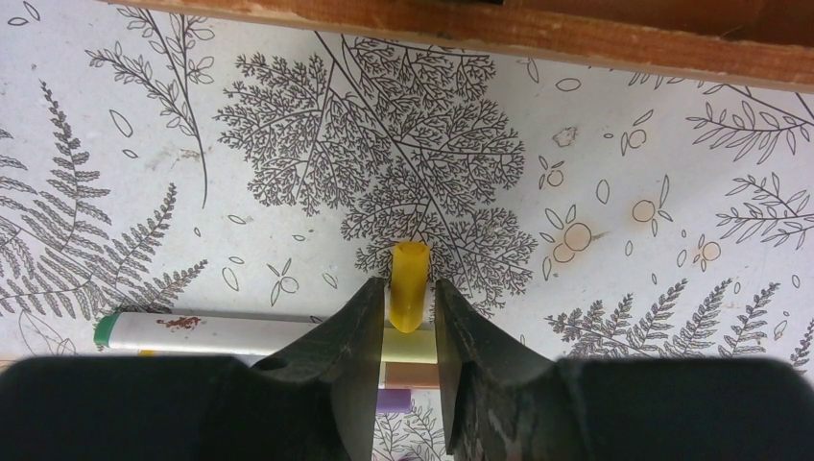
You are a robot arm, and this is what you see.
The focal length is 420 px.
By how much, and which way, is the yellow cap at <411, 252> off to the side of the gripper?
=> 1 mm right
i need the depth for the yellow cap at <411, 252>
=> 142 mm
